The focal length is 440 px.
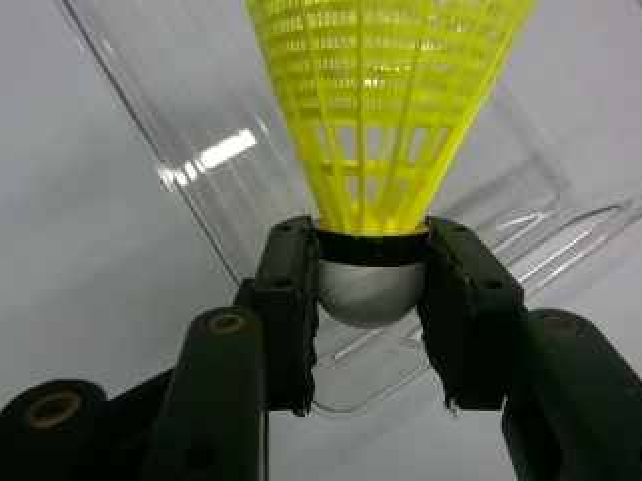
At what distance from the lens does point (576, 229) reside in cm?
20.6

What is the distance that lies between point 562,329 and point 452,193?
138 millimetres

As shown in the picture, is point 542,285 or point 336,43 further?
point 542,285

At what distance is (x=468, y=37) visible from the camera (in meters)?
0.08

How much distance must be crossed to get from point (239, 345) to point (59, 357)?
0.15 metres

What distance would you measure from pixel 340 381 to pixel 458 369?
0.12m

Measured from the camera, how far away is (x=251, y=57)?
7.95 inches

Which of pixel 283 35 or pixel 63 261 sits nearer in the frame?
pixel 283 35

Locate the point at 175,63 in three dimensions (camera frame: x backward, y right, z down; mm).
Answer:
(-198, -66, -81)

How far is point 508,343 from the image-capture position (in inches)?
2.96

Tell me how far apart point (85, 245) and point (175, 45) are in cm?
9.9

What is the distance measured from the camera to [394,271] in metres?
0.09

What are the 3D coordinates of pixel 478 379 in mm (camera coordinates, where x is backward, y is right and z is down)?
(-78, 28, 25)

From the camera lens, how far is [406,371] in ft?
0.62

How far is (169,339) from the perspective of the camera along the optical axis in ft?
0.60

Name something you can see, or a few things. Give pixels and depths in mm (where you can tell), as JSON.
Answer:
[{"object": "yellow mesh skirt", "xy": [388, 99]}, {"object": "grey rounded cork", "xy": [370, 287], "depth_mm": 92}]

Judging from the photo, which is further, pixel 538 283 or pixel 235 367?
pixel 538 283

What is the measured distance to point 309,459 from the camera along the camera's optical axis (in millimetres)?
182
